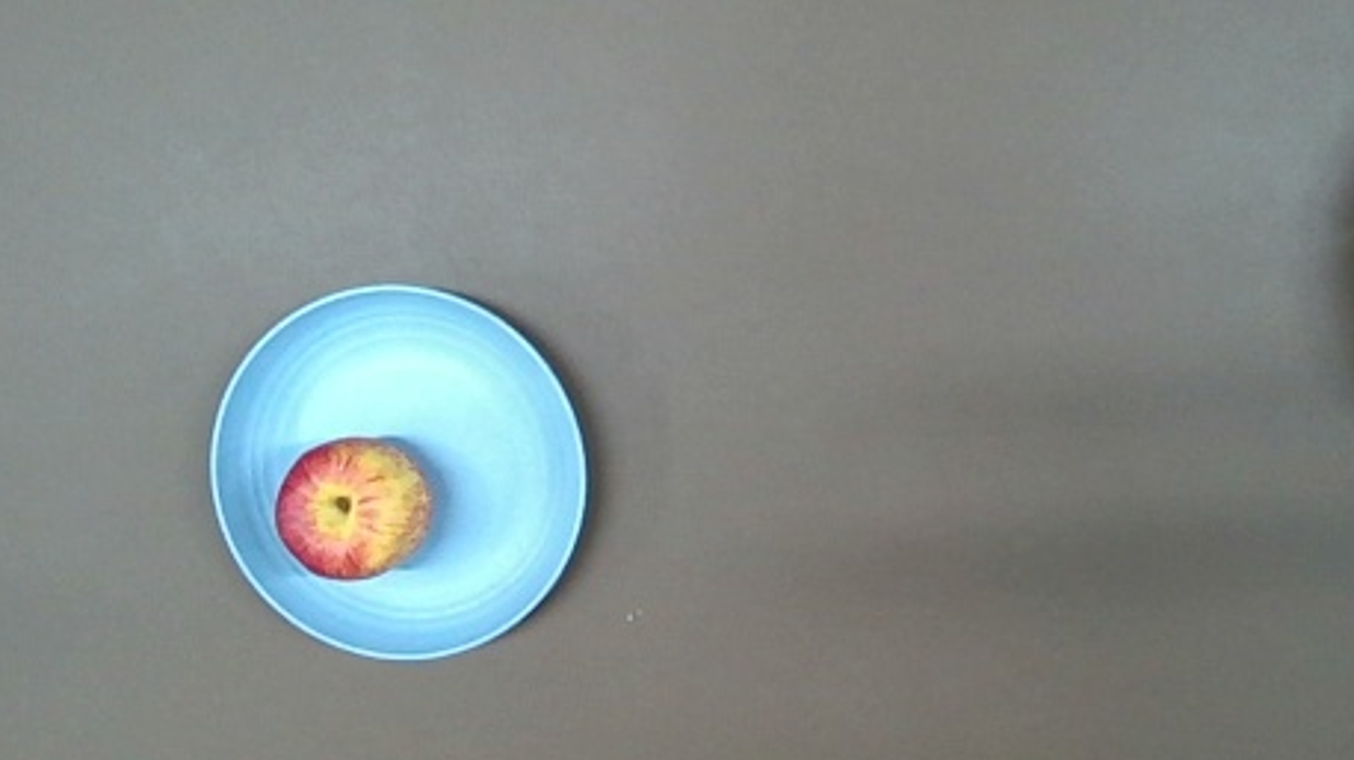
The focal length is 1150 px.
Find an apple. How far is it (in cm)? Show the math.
Location: (353, 498)
Endpoints: (276, 508), (430, 508)
Span in pixels = 430 − 276 = 154 px
True span ≈ 7.5 cm
Distance from the camera = focal length × true span / span in pixels = 1150 × 7.5 / 154 = 56.0 cm
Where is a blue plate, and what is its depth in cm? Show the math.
Location: (418, 365)
Endpoints: (211, 473), (583, 473)
Span in pixels = 583 − 211 = 372 px
True span ≈ 19.8 cm
Distance from the camera = focal length × true span / span in pixels = 1150 × 19.8 / 372 = 61.2 cm
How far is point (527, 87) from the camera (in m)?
0.595
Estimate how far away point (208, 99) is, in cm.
60.0
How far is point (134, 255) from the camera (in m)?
0.612
